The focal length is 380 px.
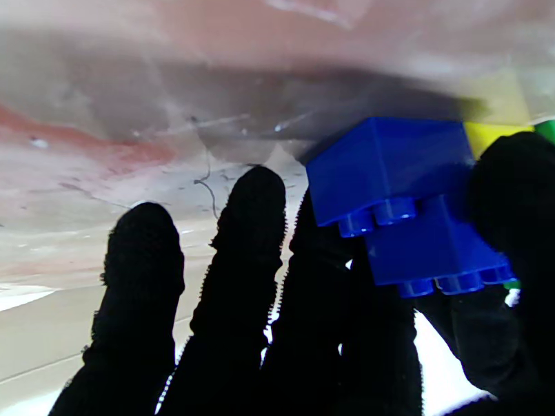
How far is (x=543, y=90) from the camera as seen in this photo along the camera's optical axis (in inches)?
3.45

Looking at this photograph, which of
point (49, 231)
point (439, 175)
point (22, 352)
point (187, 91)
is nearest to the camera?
point (187, 91)

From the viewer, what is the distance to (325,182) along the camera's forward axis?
9.9 cm

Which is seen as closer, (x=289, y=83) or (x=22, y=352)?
(x=289, y=83)

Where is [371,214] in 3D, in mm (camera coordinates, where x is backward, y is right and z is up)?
(-90, 23, -2)

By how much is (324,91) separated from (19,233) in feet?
0.41

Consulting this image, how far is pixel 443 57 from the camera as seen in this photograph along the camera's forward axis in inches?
2.63

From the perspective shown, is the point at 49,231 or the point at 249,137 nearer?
the point at 249,137

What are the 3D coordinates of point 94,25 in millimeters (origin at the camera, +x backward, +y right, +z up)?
(-47, -23, 23)

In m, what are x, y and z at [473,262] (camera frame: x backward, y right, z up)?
(-0.080, 0.042, -0.012)

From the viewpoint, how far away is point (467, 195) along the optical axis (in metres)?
0.08

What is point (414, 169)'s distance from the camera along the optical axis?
84mm

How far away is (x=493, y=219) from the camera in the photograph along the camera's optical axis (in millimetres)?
72

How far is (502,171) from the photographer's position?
0.238ft

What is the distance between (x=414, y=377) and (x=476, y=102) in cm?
7.0

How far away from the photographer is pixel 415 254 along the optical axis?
0.284 ft

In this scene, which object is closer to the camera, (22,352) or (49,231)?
(49,231)

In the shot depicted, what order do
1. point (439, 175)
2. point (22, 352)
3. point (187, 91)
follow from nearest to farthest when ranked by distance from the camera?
point (187, 91)
point (439, 175)
point (22, 352)

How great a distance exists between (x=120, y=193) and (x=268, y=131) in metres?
0.05

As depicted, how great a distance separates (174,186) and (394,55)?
7.2 cm

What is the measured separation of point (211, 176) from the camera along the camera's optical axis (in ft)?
0.35

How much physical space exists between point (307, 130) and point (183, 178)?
39 mm

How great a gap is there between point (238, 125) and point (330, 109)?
0.065ft
